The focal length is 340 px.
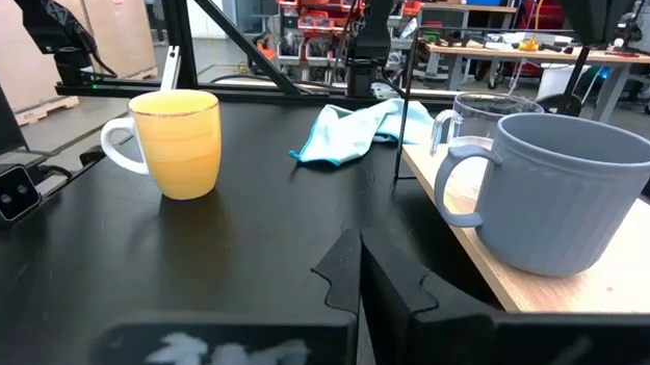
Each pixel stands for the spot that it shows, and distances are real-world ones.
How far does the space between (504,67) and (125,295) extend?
4.19m

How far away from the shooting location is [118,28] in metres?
3.36

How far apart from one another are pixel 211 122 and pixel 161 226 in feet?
0.37

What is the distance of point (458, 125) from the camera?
29.5 cm

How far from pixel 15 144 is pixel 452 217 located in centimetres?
295.1

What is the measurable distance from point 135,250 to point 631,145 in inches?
14.97

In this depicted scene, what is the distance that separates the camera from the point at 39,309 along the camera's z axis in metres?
0.24

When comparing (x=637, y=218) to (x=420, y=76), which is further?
(x=420, y=76)

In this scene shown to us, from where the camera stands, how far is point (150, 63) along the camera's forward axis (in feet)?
12.29

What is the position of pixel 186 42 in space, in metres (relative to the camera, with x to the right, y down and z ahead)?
(-0.269, -0.273, 0.655)

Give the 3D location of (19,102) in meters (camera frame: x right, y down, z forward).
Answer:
(-2.373, -0.621, 2.605)

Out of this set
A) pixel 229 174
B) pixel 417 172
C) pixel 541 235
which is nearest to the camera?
pixel 541 235

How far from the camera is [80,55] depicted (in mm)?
677

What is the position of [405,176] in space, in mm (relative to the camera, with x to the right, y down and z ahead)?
(103, -8, 437)

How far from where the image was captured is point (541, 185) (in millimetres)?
194

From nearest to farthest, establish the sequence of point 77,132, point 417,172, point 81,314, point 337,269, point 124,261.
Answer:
point 337,269 < point 81,314 < point 124,261 < point 417,172 < point 77,132

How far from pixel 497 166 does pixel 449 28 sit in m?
2.30

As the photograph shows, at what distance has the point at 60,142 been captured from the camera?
2466 millimetres

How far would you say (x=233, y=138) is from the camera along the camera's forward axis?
1.730ft

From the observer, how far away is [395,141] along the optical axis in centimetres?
53.0

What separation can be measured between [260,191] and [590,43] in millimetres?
318

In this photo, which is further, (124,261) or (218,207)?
(218,207)
